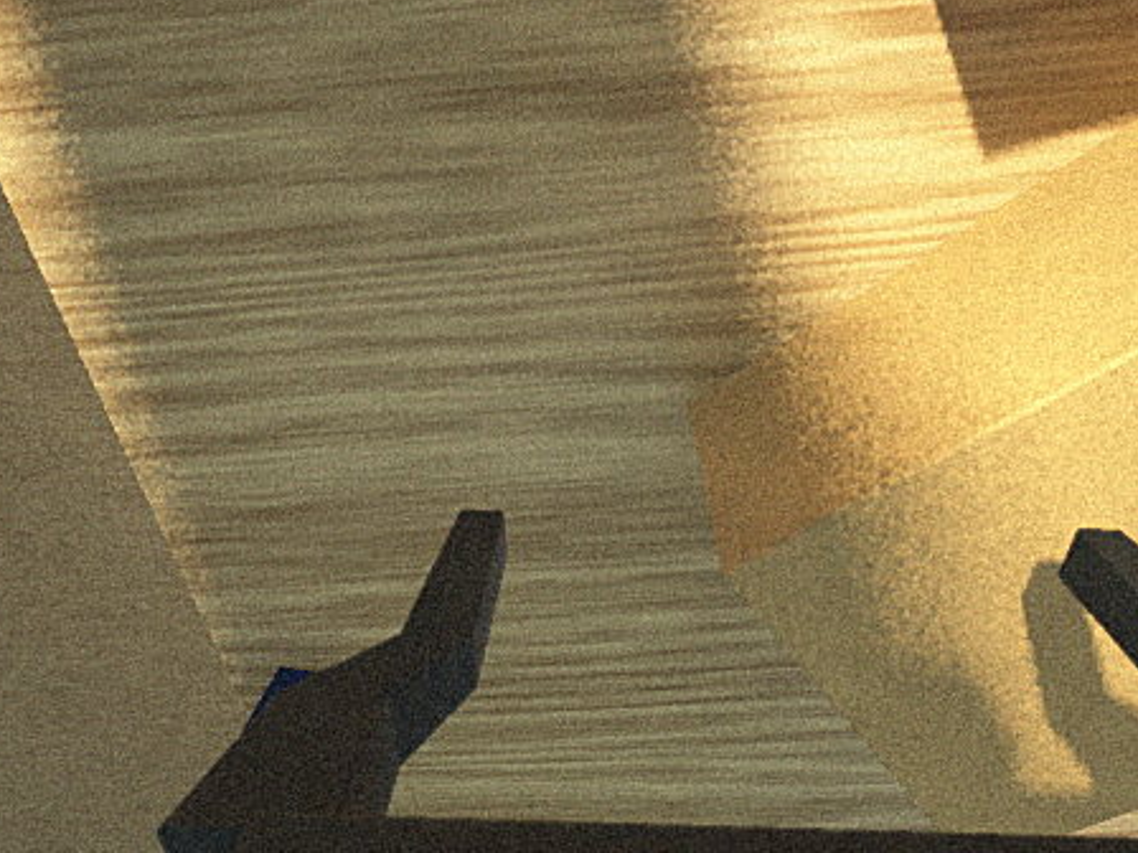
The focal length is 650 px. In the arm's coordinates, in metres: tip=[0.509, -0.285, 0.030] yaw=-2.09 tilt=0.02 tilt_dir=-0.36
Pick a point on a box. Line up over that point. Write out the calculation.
Box: pixel (1106, 402)
Going straight down, the gripper lands at: (712, 337)
Error right in the image ≈ 0.055 m
Error up in the image ≈ 0.019 m (measured parallel to the ground, though from here the point appears below the landing spot)
Image right, in the arm's axes = (cos(yaw), sin(yaw)) = (cos(-2.09), sin(-2.09)) = (-0.496, -0.868)
Image up, in the arm's axes = (-sin(yaw), cos(yaw)) = (0.868, -0.496)
Move = error right · image right + error up · image up = 0.055 · (-0.496, -0.868) + 0.019 · (0.868, -0.496) = (-0.011, -0.057) m
Target = tip + move = (0.509, -0.285) + (-0.011, -0.057) = (0.498, -0.342) m
Distance to move = √((-0.011)² + (-0.057)²) = 0.058 m
Already lined up (within 0.02 m)? 0.058 ≥ 0.02, so no
